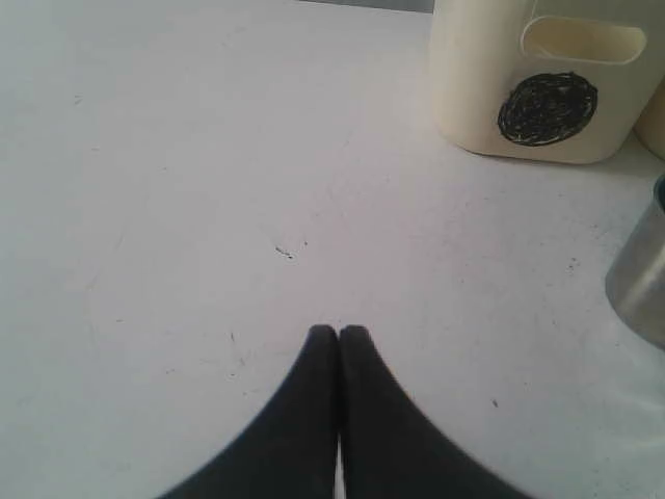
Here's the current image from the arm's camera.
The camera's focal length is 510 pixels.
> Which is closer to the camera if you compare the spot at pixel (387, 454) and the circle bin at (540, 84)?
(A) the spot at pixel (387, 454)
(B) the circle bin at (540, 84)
(A)
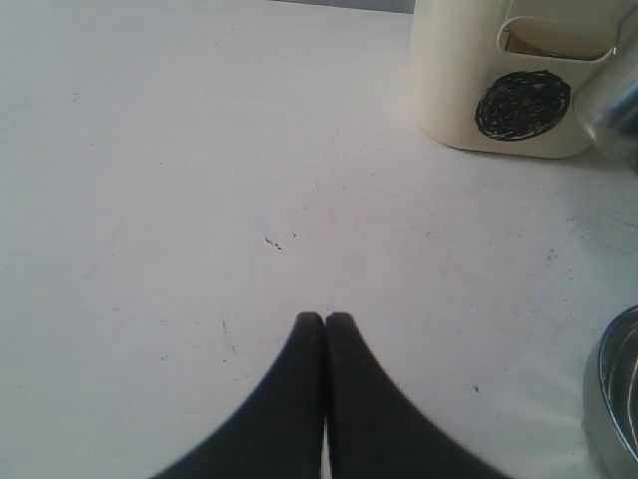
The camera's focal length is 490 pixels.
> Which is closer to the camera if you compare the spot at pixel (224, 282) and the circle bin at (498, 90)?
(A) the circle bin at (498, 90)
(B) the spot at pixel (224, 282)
(B)
